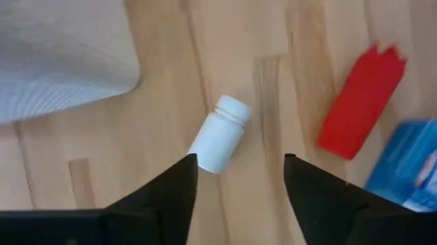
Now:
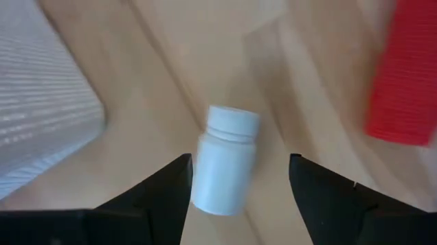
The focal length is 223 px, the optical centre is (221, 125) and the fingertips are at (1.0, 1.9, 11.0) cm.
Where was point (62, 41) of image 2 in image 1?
[127, 16]
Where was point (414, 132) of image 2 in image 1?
[347, 150]
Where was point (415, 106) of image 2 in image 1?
[349, 133]
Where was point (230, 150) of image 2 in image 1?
[228, 127]
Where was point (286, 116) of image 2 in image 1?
[269, 121]
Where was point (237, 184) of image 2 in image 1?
[226, 152]
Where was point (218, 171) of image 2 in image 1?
[216, 139]
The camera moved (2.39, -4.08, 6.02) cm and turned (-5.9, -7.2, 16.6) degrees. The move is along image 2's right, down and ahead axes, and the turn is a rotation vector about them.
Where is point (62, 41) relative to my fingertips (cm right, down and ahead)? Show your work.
In image 1: (127, 16)
Lens distortion: small
With the camera's turn undone = (127, 16) rotated by (5.9, 7.2, -16.6) degrees = (125, 21)
Disparity in x = 125 - 62 = 63 px
Pixels from centre = 125 - 221 = -96 px
Depth = (focal length × move right - pixels from centre × move ahead) / disparity = (223 × 2.39 - (-96) × 6.02) / 63 = (532.97 - (-577.92)) / 63 = 1110.89 / 63 = 17.6 cm
Right of the camera ≈ -12.7 cm
Down from the camera ≈ -6.7 cm
Offset = (right, down, depth) - fingertips = (-12.7, -6.7, 17.6) - (1.0, 1.9, 11.0) = (-13.7, -8.6, 6.6) cm
If I closed now, would that point be between the fingertips? no
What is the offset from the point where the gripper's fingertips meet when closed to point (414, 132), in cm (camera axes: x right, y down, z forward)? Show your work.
In image 1: (347, 150)
Lens distortion: small
With the camera's turn undone = (347, 150) rotated by (5.9, 7.2, -16.6) degrees = (386, 84)
Disparity in y = 84 - 132 = -48 px
Pixels from centre = 84 - 125 = -41 px
Depth = (focal length × move down - pixels from centre × move ahead) / disparity = (223 × (-4.08) - (-41) × 6.02) / (-48) = (-909.84 - (-246.82)) / (-48) = -663.02 / (-48) = 13.8 cm
Right of the camera ≈ 12.1 cm
Down from the camera ≈ 0.4 cm
Offset = (right, down, depth) - fingertips = (12.1, 0.4, 13.8) - (1.0, 1.9, 11.0) = (11.1, -1.5, 2.8) cm
If I closed now, would that point be between the fingertips? no
